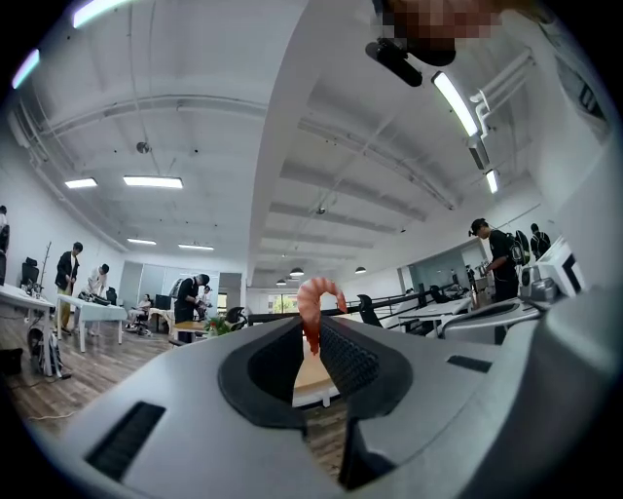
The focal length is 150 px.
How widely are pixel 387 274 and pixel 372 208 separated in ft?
11.492

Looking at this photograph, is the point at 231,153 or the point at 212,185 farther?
the point at 212,185

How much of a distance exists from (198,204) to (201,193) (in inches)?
21.49

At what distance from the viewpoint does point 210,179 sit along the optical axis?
2.821m

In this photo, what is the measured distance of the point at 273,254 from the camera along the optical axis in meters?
6.857

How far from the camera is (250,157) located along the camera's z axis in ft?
8.221

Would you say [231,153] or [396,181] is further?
[396,181]

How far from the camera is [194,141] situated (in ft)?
6.221

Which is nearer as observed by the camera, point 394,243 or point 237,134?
point 237,134

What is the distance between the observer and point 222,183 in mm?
3004

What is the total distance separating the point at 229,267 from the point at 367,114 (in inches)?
247.87

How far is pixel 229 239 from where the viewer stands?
5643 millimetres

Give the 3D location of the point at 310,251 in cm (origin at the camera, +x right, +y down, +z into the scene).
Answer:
(3.3, 22.5, 706.9)

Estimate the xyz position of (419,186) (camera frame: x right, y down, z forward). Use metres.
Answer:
(2.714, -1.502, 2.999)

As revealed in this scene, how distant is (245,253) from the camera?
6092 millimetres

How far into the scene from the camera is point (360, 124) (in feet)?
5.968

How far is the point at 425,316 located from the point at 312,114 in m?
3.220

